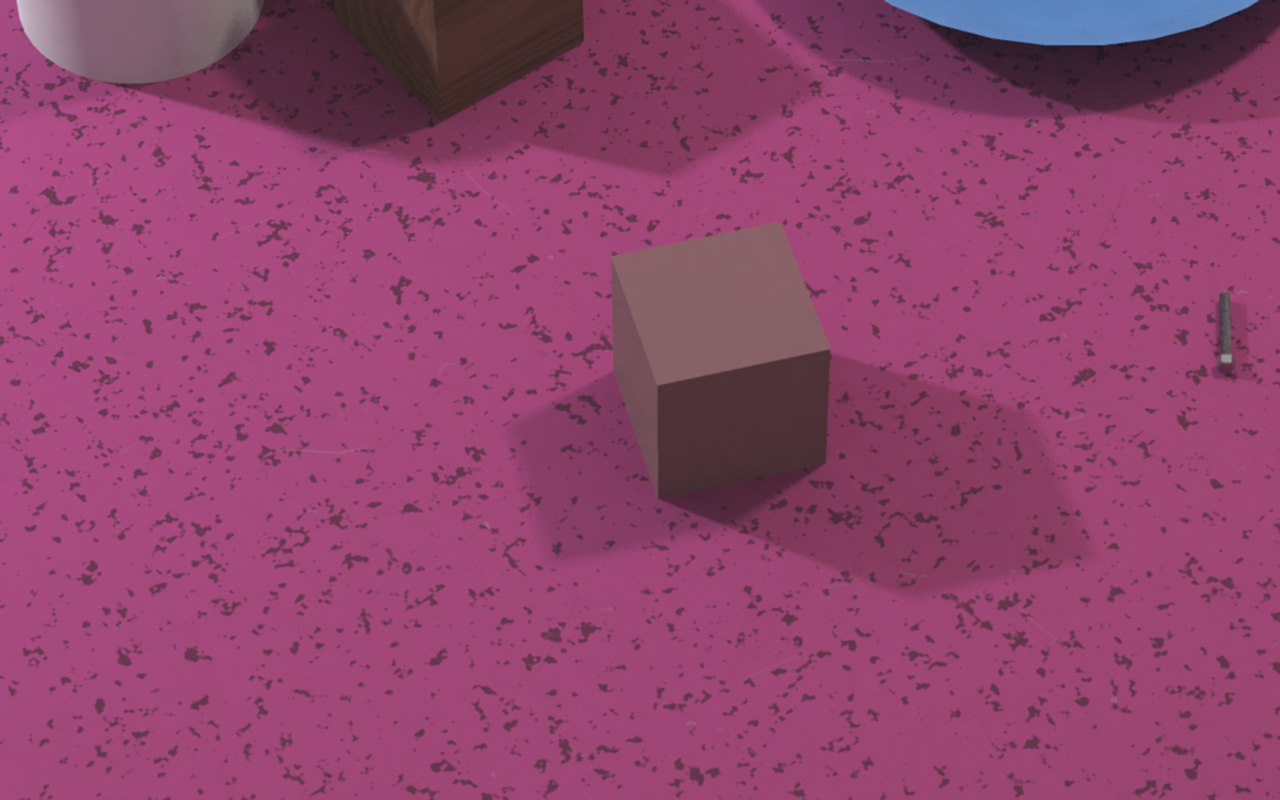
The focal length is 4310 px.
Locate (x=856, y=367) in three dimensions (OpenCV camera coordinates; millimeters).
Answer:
(60, -9, 1186)

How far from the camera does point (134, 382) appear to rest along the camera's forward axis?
3.888ft

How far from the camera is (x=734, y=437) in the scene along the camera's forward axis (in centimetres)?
114.6

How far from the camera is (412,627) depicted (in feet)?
3.706

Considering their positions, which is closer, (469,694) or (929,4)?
(469,694)

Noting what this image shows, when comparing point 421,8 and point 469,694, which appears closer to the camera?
point 469,694

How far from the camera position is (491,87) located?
1.253 metres

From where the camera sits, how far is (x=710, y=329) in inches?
44.62

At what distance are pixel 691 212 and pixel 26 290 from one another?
189 mm

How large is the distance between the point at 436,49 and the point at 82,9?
4.10 inches

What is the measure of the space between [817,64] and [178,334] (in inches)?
8.18

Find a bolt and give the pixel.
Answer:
[1225,356]

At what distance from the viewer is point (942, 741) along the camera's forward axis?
43.49 inches

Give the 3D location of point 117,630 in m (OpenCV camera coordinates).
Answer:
(-0.137, 0.060, 1.130)

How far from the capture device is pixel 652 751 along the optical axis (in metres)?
1.103

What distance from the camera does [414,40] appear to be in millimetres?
1234

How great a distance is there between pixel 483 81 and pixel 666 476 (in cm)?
15.8
